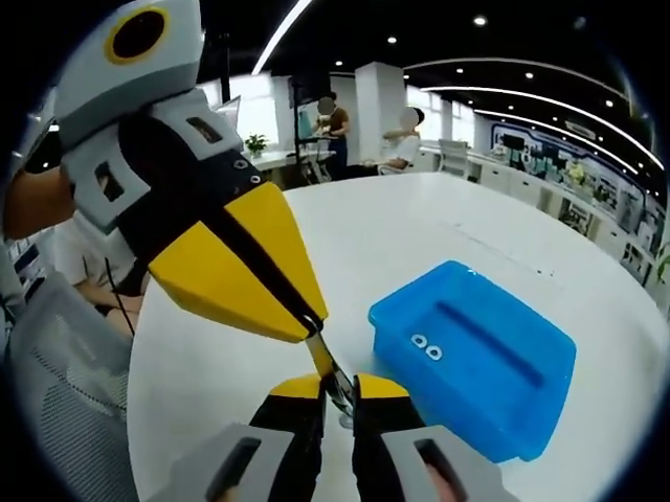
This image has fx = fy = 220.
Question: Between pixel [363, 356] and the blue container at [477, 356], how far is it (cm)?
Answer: Around 11.3 cm.

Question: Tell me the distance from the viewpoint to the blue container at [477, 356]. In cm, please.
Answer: Close to 16.8 cm.

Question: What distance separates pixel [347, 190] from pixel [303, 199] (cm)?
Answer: 13.9 cm or so.

